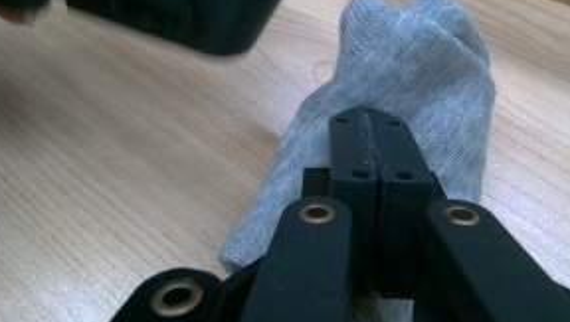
The depth of the spot at (521, 155) exceeds that of the spot at (307, 241) by 0.066 m.
The spot at (317, 44) has a depth from the camera of 0.158 m.
The real-world distance between the spot at (521, 155) and the spot at (317, 44) is approximately 0.081 m.
In the real scene, the spot at (408, 162) and the spot at (396, 186) are separated by 0.007 m, point to point.
In the real scene, the spot at (24, 275) and the spot at (307, 241) are separated by 0.103 m, point to point.
